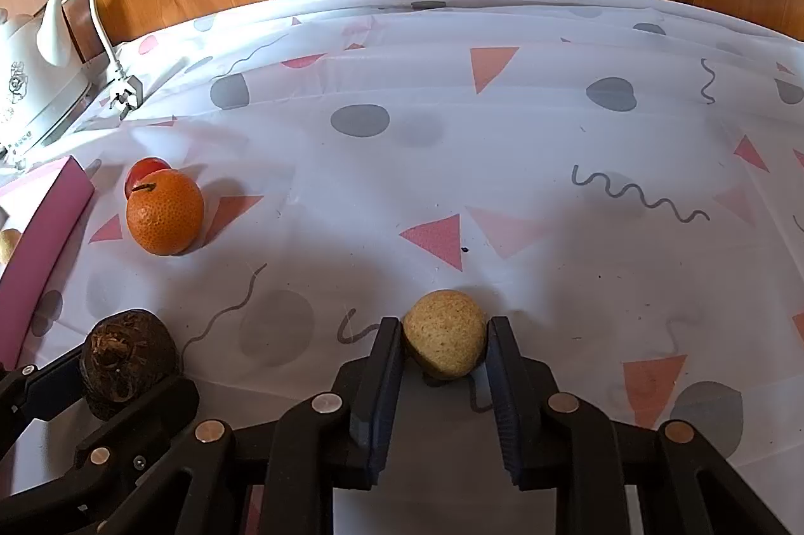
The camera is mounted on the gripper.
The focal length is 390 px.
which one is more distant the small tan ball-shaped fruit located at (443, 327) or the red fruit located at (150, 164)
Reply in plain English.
Of the small tan ball-shaped fruit located at (443, 327) and the red fruit located at (150, 164), the one sitting further away is the red fruit.
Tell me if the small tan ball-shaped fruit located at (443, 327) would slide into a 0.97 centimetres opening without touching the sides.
No
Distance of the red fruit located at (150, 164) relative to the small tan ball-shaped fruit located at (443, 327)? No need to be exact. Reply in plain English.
The estimated distance from the red fruit located at (150, 164) to the small tan ball-shaped fruit located at (443, 327) is 7 inches.
